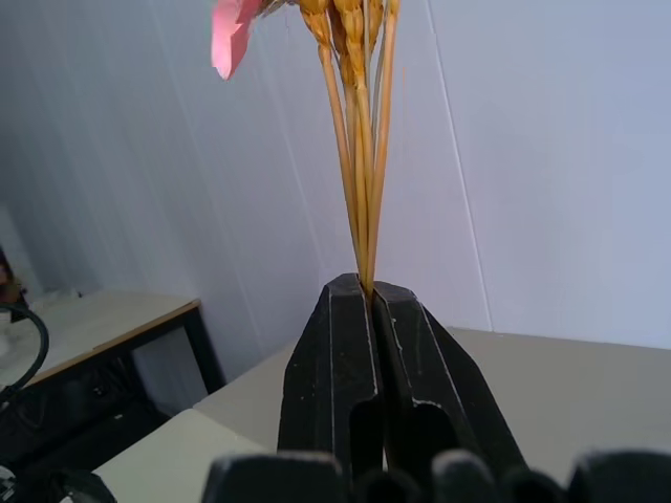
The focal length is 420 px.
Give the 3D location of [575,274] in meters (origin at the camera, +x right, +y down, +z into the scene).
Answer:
(0.362, 0.035, 0.612)

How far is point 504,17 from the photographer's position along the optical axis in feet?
1.806

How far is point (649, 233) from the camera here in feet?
1.738

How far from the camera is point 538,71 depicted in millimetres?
547

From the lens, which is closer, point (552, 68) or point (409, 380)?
point (409, 380)

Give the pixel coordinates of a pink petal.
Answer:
[230,33]

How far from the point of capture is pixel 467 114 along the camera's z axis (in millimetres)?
625

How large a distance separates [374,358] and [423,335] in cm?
1.1

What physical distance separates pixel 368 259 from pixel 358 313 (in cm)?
1.7

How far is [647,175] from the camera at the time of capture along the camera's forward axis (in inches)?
20.08

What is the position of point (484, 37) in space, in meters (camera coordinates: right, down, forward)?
(0.214, -0.296, 0.573)

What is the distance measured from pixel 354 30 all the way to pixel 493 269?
2.186ft

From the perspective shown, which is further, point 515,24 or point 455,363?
point 515,24

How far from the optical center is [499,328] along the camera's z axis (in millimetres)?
724

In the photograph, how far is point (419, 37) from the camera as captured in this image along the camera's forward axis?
0.629 metres

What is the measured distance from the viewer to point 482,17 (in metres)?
0.566

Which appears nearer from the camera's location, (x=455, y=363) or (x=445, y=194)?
(x=455, y=363)
